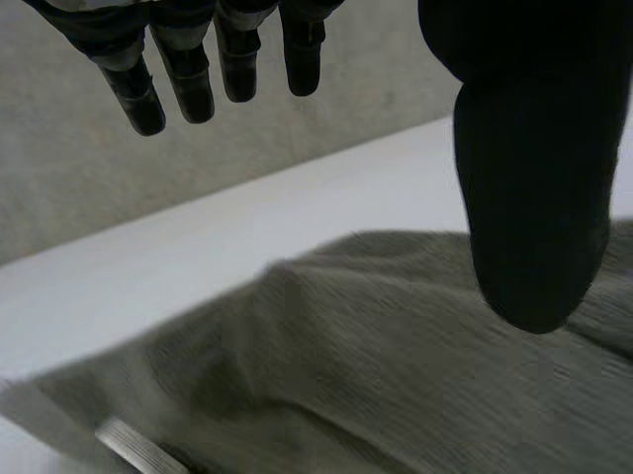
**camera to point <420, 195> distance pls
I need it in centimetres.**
~48.8 cm

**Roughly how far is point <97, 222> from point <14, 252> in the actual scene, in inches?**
~5.1 in

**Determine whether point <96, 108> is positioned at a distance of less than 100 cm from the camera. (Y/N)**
Y

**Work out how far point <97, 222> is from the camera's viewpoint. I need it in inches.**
~25.3 in

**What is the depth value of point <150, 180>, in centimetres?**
~65.2 cm

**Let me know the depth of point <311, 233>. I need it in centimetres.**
~46.2 cm

